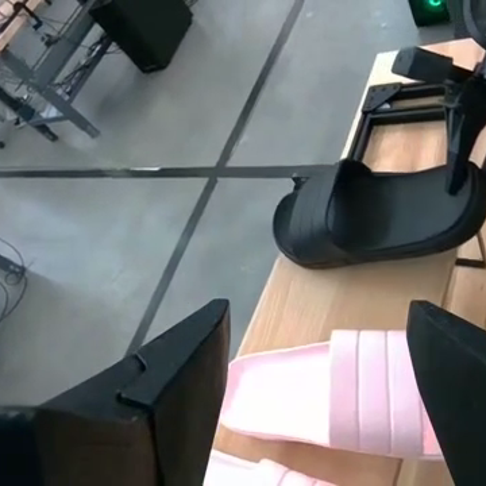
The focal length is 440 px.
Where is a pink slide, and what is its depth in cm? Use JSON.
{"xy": [346, 417], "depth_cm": 33.6}
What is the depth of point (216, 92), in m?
2.81
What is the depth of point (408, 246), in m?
0.40
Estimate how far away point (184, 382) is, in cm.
6.9
